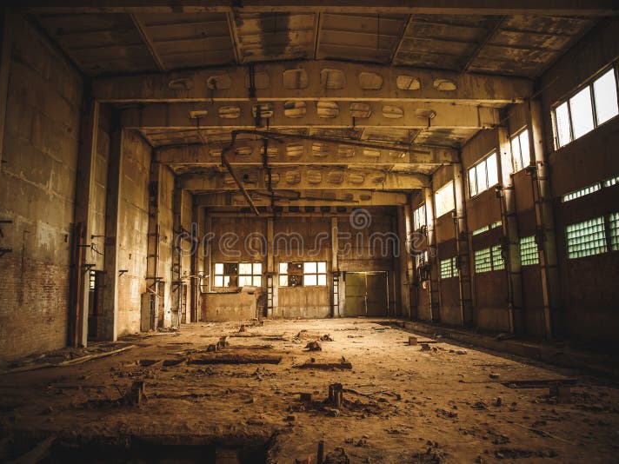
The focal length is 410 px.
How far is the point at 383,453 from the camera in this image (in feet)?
11.2

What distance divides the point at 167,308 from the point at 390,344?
10002 mm

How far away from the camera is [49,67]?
9.25 meters

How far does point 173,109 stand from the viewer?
41.5ft

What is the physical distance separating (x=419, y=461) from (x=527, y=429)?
1424 millimetres

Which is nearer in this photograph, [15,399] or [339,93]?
[15,399]

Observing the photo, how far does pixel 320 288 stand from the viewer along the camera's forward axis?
23.9 metres

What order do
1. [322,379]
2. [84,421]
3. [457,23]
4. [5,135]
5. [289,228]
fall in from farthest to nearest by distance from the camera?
[289,228] > [457,23] > [5,135] > [322,379] > [84,421]

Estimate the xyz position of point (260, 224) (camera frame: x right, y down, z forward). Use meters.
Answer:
(-2.89, -0.44, 24.05)

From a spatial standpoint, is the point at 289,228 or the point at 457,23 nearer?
the point at 457,23

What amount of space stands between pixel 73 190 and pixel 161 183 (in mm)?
6089

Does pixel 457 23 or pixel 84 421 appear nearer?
pixel 84 421

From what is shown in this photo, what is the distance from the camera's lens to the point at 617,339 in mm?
8320

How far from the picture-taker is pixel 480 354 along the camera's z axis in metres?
9.03

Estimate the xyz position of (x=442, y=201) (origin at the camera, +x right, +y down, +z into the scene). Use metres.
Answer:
(5.76, -1.34, 17.75)

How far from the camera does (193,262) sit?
21.0m

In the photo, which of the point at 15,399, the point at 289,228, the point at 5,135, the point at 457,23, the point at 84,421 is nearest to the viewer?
the point at 84,421

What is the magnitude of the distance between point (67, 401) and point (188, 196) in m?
16.2

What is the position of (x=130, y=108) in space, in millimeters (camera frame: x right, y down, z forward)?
(-5511, -3822, 12585)

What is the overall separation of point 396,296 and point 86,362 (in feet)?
60.6

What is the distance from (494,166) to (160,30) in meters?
10.5

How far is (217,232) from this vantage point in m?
23.8

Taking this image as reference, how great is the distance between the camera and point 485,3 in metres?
7.32
